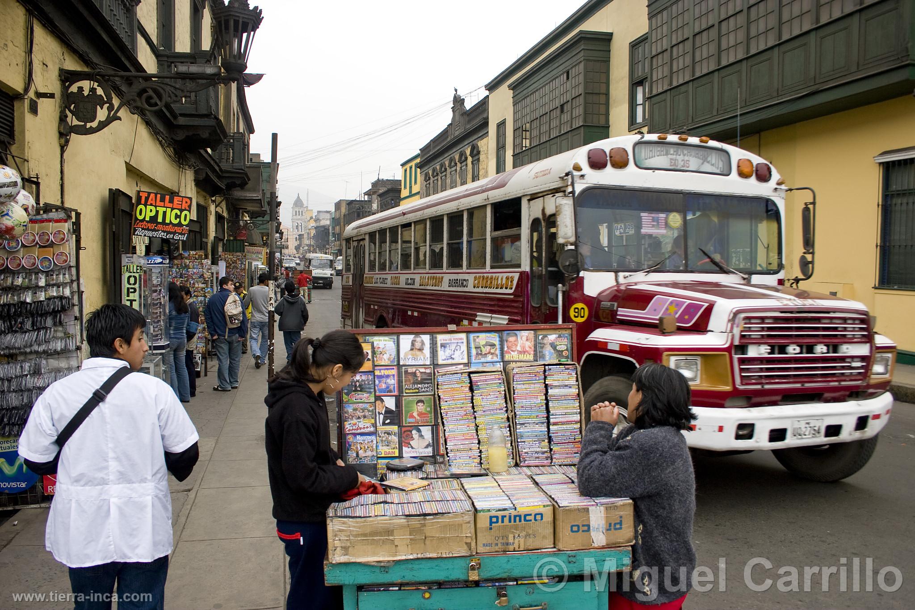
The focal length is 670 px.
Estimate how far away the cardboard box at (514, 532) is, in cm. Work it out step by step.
Edge pixels: (475, 533), (553, 527)
Actual size ~ 34.2 cm
Apparent size = sqrt((553 - 475)**2 + (533 - 527)**2) = 78 px
Distance = focal length * actual size / apparent size = 670 * 34.2 / 78 = 293.8 cm
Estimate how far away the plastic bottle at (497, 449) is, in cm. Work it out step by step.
Edge pixels: (496, 426), (498, 473)
Actual size ~ 25.9 cm
Apparent size = sqrt((498 - 496)**2 + (473 - 426)**2) = 47 px
Distance = focal length * actual size / apparent size = 670 * 25.9 / 47 = 369.2 cm
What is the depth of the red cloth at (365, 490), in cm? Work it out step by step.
Edge pixels: (340, 497), (384, 489)
Actual size ~ 21.0 cm
Apparent size = sqrt((384 - 340)**2 + (497 - 489)**2) = 45 px
Distance = focal length * actual size / apparent size = 670 * 21.0 / 45 = 312.7 cm
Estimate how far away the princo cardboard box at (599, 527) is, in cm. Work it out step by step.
Edge pixels: (554, 526), (634, 521)
Actual size ~ 35.0 cm
Apparent size = sqrt((634 - 554)**2 + (526 - 521)**2) = 80 px
Distance = focal length * actual size / apparent size = 670 * 35.0 / 80 = 293.1 cm
